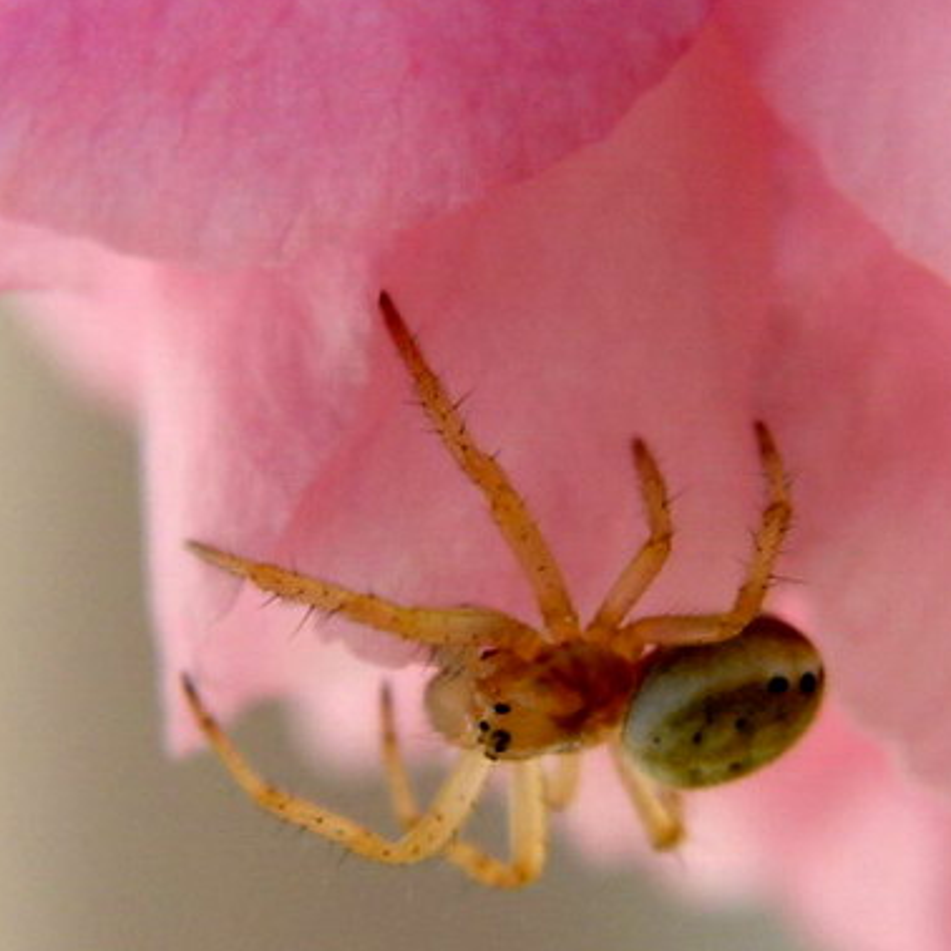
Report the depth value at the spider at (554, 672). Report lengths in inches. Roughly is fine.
2 in.
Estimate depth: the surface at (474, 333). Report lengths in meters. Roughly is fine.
0.05 m.
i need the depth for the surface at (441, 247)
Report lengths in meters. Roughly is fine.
0.05 m.
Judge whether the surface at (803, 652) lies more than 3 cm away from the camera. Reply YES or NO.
YES.
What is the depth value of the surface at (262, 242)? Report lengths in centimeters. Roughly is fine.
4 cm.
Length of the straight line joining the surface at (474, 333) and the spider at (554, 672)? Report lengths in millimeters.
11 mm.
